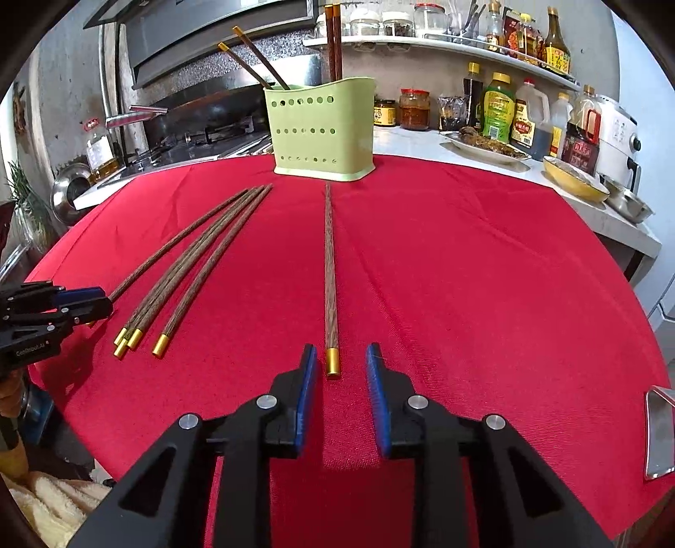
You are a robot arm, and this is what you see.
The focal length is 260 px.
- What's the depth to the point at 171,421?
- Its depth is about 11 centimeters.
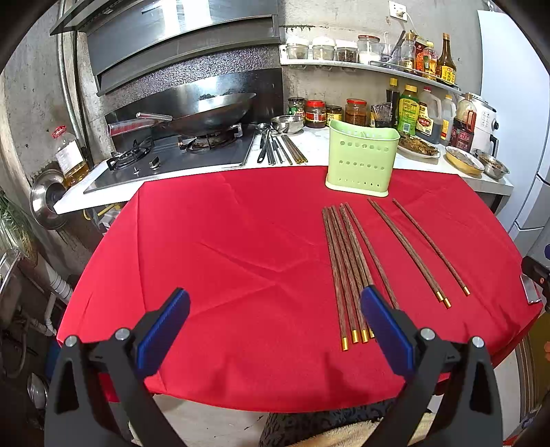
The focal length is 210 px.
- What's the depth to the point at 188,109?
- Its depth is about 71 centimeters.
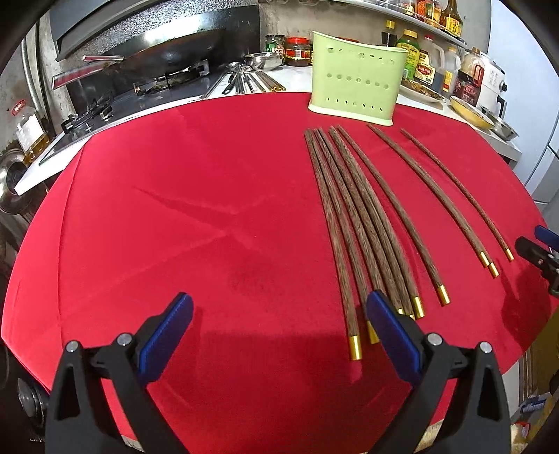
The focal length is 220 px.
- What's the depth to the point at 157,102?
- Its depth is about 38 centimeters.
